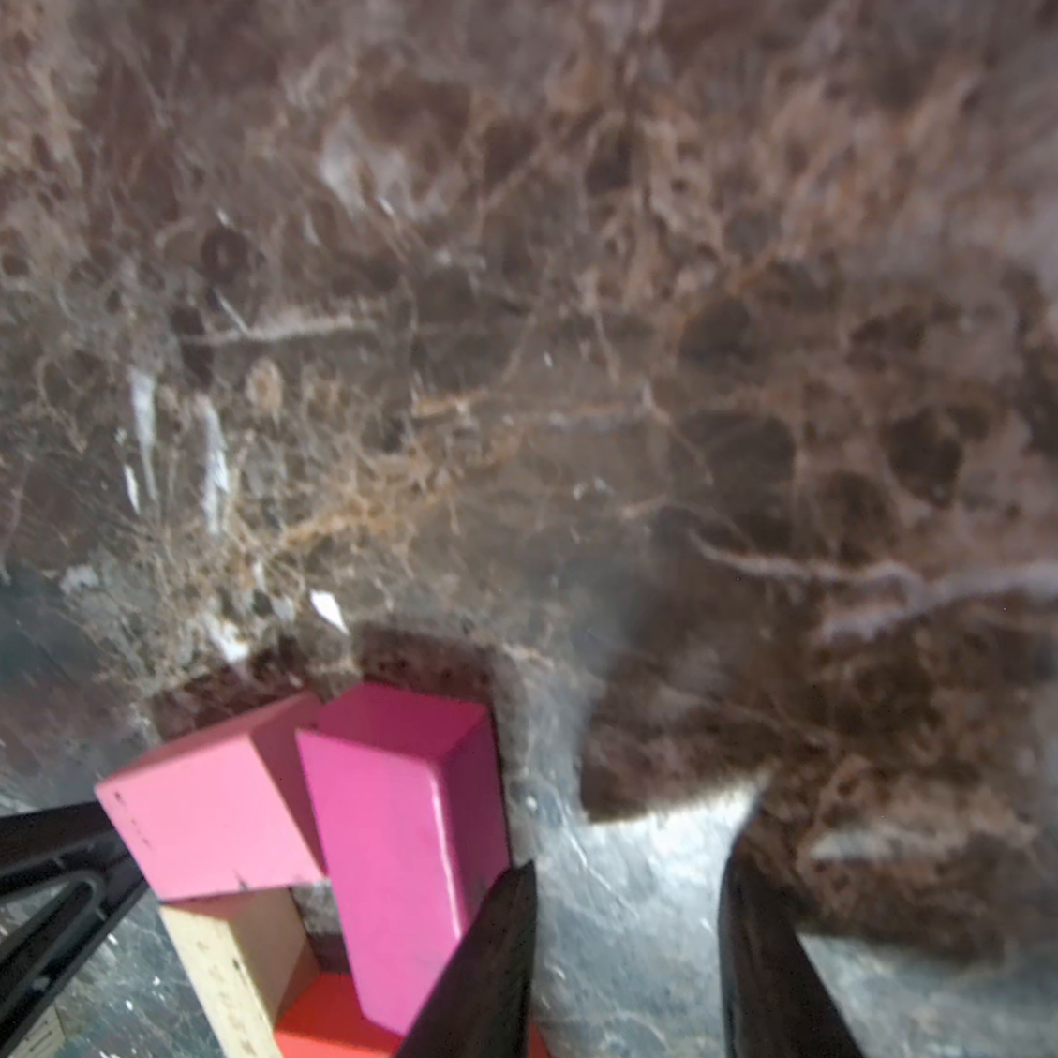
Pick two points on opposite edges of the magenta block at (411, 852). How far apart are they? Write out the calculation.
Actual size ~ 3.1 cm
Opposite edges: (328, 871), (505, 831)
Size in pixels = sqrt((505 - 328)**2 + (871 - 831)**2) = 181 px
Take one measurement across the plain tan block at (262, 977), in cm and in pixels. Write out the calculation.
Actual size ~ 2.7 cm
Opposite edges: (202, 1005), (312, 956)
Size in pixels = sqrt((312 - 202)**2 + (1005 - 956)**2) = 120 px
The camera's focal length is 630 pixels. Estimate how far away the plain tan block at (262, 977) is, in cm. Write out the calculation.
Depth = focal length * actual size / size in pixels = 630 * 2.7 / 120 = 14.2 cm
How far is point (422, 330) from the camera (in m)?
0.088
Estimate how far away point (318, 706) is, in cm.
11.9
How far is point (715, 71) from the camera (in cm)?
6.6
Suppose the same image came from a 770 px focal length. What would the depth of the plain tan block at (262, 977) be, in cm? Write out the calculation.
Depth = focal length * actual size / size in pixels = 770 * 2.7 / 120 = 17.3 cm
